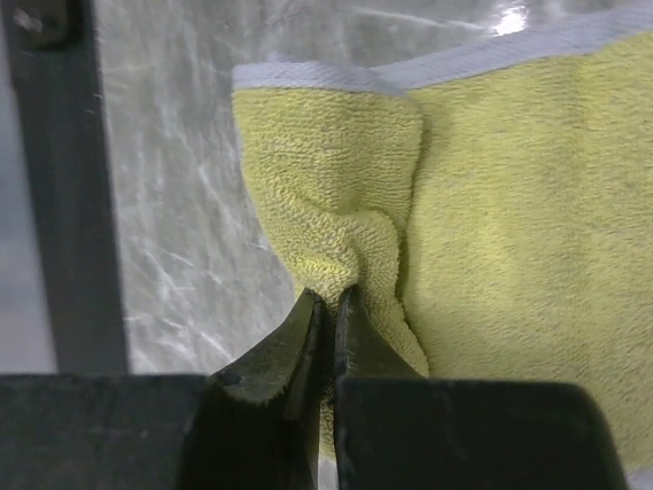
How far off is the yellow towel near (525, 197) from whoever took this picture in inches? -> Estimated at 4.9in.
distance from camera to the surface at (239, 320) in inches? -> The camera is 8.9in from the surface at (239, 320).
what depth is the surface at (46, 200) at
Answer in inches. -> Maybe 13.3in.
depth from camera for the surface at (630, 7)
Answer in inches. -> It's 4.2in away.
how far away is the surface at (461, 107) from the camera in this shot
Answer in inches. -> Its depth is about 5.3in.
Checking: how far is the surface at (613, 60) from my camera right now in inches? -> About 4.2in from the camera.
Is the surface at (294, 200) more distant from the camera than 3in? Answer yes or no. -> Yes
